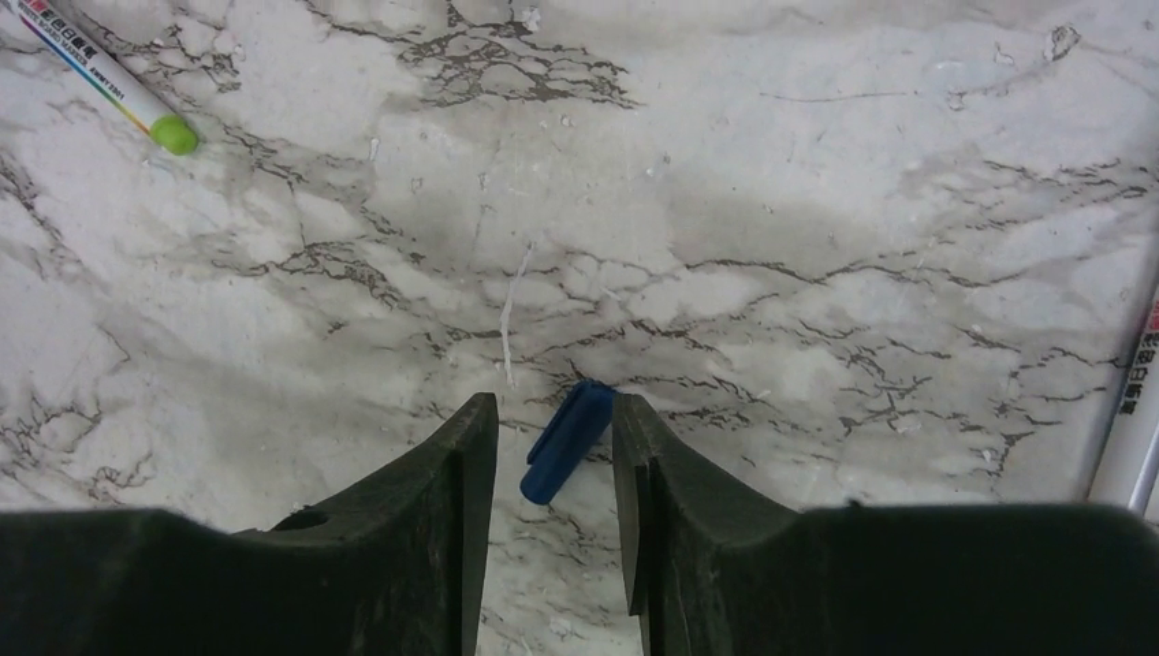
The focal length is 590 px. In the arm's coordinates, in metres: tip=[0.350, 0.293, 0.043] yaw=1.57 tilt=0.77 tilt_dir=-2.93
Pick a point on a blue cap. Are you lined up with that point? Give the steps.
Blue cap: at (581, 420)
Where the gripper would land if it went straight down: (576, 383)
Gap right in the image ≈ 0.002 m
Gap up in the image ≈ -0.010 m
Image right, in the arm's axes = (cos(yaw), sin(yaw)) = (cos(1.57), sin(1.57)) = (0.001, 1.000)
Image up, in the arm's axes = (-sin(yaw), cos(yaw)) = (-1.000, 0.001)
Move = gap right × image right + gap up × image up = 0.002 × (0.001, 1.000) + (-0.010) × (-1.000, 0.001) = (0.010, 0.002) m
Goal = tip + move = (0.350, 0.293) + (0.010, 0.002) = (0.360, 0.295) m
Length of the move = √(0.010² + 0.002²) = 0.010 m
Lined up (within 0.02 m)? 0.010 < 0.02, so yes
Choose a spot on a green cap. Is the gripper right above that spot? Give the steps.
Green cap: at (171, 133)
Where the gripper would land if it went straight down: (576, 383)
Gap right in the image ≈ -0.125 m
Gap up in the image ≈ 0.075 m
Image right, in the arm's axes = (cos(yaw), sin(yaw)) = (cos(1.57), sin(1.57)) = (0.001, 1.000)
Image up, in the arm's axes = (-sin(yaw), cos(yaw)) = (-1.000, 0.001)
Move = gap right × image right + gap up × image up = -0.125 × (0.001, 1.000) + 0.075 × (-1.000, 0.001) = (-0.075, -0.125) m
Goal = tip + move = (0.350, 0.293) + (-0.075, -0.125) = (0.275, 0.168) m
Length of the move = √((-0.075)² + (-0.125)²) = 0.146 m
Lined up (within 0.02 m)? 0.146 ≥ 0.02, so no
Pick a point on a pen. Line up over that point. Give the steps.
Pen: at (58, 33)
Where the gripper would land if it went straight down: (576, 383)
Gap right in the image ≈ -0.164 m
Gap up in the image ≈ 0.107 m
Image right, in the arm's axes = (cos(yaw), sin(yaw)) = (cos(1.57), sin(1.57)) = (0.001, 1.000)
Image up, in the arm's axes = (-sin(yaw), cos(yaw)) = (-1.000, 0.001)
Move = gap right × image right + gap up × image up = -0.164 × (0.001, 1.000) + 0.107 × (-1.000, 0.001) = (-0.107, -0.164) m
Goal = tip + move = (0.350, 0.293) + (-0.107, -0.164) = (0.243, 0.129) m
Length of the move = √((-0.107)² + (-0.164)²) = 0.196 m
Lined up before the move (within 0.02 m)? 0.196 ≥ 0.02, so no
